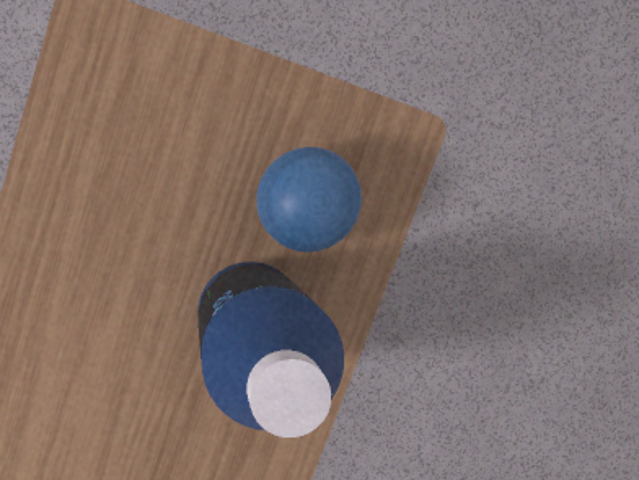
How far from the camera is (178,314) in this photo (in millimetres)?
373

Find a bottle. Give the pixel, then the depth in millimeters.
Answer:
[268, 350], 246 millimeters

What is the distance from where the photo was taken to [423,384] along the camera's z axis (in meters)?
0.409

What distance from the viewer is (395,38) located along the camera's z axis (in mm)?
386

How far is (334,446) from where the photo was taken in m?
0.401

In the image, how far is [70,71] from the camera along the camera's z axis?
349mm

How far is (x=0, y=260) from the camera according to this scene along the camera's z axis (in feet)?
1.143

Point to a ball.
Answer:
[308, 200]

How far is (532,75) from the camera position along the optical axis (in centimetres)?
40.5

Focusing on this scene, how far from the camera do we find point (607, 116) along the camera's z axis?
417mm
